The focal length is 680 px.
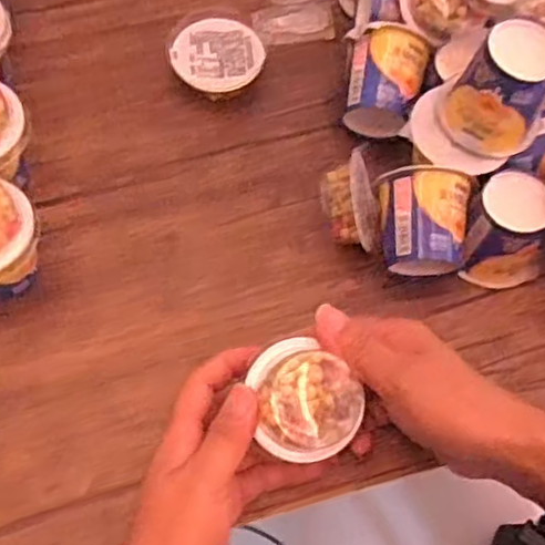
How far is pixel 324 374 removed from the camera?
1.189ft

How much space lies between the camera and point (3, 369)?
0.446 m

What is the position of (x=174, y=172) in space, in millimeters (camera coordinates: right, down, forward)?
(-72, -72, 514)

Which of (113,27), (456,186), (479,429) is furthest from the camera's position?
(113,27)

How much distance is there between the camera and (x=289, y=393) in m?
0.359

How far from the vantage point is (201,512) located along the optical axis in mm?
330

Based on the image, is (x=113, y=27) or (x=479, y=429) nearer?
(x=479, y=429)

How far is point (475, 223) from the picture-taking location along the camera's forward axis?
45.8cm

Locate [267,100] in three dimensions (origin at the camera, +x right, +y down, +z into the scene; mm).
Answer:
(-4, -131, 549)

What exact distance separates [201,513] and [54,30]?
1.349 feet

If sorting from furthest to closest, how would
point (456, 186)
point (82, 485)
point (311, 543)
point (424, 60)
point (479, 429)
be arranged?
point (311, 543)
point (424, 60)
point (456, 186)
point (82, 485)
point (479, 429)

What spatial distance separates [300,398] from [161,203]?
208 mm

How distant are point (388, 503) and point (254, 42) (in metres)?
0.548

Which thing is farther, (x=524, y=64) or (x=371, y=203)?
(x=371, y=203)

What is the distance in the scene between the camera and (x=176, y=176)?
51.2cm

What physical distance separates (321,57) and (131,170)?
0.594 feet

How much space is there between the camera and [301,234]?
19.67 inches

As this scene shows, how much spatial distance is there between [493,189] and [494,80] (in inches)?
2.59

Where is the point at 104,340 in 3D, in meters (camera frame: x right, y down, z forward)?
(-0.115, 0.047, 0.465)

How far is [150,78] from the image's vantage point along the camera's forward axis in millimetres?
548

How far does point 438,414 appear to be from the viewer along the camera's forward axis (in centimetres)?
35.3

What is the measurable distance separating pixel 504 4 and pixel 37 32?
349 millimetres
